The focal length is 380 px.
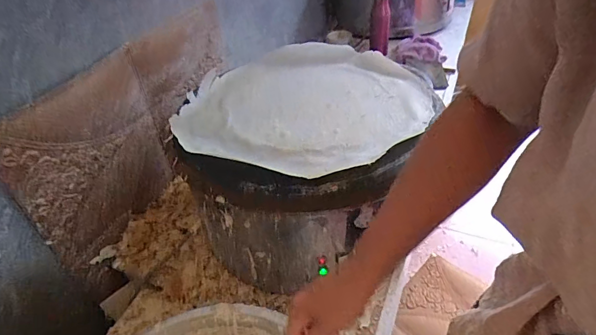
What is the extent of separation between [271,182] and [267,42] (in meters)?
0.974

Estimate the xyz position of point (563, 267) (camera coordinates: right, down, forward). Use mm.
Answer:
(208, 78, 301)

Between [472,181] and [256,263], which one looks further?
[256,263]

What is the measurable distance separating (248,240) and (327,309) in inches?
11.76

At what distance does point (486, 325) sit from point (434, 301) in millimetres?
974

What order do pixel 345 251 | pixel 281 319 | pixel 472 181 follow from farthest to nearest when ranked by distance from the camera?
pixel 345 251 > pixel 281 319 > pixel 472 181

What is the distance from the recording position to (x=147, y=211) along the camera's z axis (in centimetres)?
94.0

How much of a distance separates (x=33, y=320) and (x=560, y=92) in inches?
36.20

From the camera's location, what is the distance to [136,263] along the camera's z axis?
2.768 feet

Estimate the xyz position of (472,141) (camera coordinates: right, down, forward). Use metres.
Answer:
(0.172, -0.025, 0.379)

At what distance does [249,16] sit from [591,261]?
1.234 m

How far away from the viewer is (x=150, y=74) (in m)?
0.853

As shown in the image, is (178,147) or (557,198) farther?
(178,147)

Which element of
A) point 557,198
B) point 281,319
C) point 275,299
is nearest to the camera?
point 557,198

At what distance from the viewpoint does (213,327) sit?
618 millimetres

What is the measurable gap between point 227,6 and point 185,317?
0.976m

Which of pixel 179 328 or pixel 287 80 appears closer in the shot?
pixel 179 328

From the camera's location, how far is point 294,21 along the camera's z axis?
1442mm

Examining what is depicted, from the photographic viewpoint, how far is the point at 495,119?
0.369 m

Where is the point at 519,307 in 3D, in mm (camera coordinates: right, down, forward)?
(243, 153, 421)

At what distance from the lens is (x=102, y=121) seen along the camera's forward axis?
77.3 centimetres

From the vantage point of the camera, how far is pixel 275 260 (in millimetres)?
701

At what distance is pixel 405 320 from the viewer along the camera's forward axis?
130.1cm
